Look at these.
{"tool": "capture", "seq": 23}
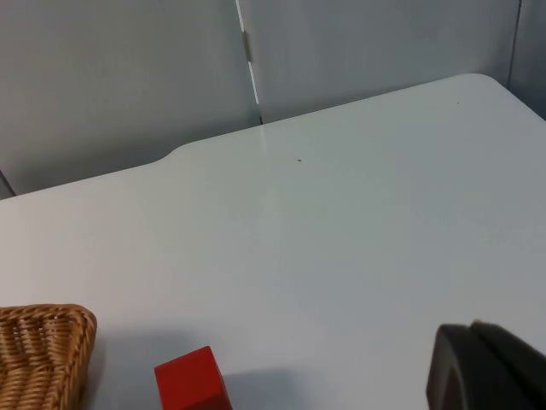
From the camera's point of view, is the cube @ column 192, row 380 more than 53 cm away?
no
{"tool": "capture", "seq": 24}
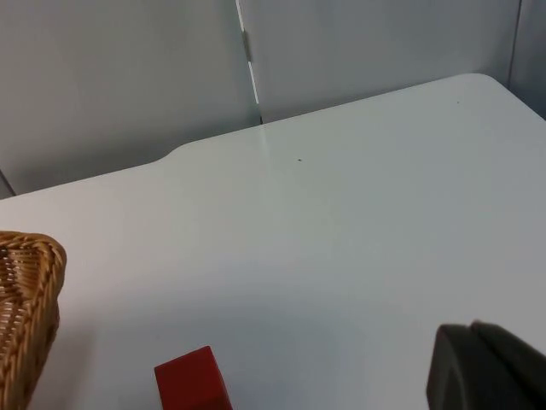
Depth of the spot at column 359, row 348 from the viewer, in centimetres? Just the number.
47.3
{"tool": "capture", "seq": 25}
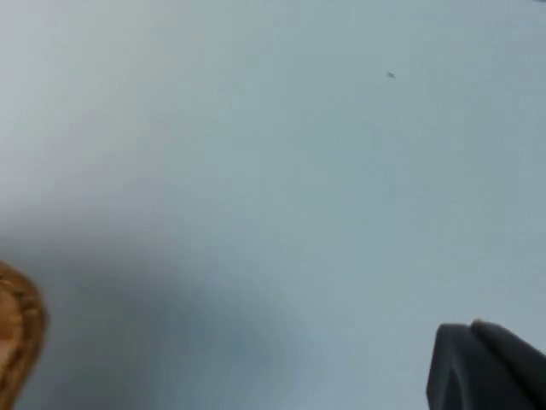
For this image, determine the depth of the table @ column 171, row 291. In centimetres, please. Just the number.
41.5
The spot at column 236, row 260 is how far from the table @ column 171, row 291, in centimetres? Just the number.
5.8
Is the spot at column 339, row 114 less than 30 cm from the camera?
no
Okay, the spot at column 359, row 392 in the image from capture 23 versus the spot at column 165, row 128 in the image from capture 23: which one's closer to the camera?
spot at column 359, row 392 in the image from capture 23
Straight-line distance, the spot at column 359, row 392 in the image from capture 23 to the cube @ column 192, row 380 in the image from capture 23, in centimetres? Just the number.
14.1
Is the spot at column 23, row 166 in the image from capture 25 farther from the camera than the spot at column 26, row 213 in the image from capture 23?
no
